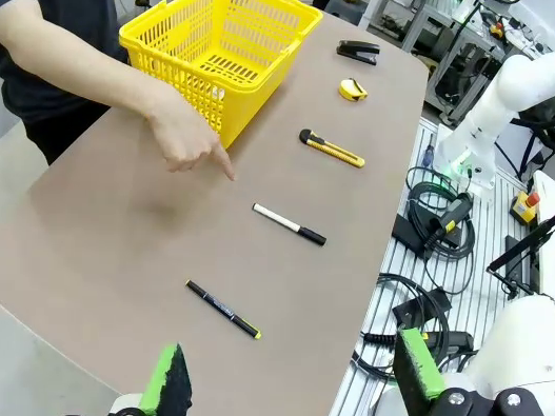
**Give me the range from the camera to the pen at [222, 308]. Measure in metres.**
0.531 metres

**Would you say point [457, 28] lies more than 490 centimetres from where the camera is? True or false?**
False

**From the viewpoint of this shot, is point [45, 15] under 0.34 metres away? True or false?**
False

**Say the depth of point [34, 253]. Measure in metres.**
0.503 metres

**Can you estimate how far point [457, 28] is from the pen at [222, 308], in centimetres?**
232.3 centimetres

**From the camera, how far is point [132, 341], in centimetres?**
47.9 centimetres

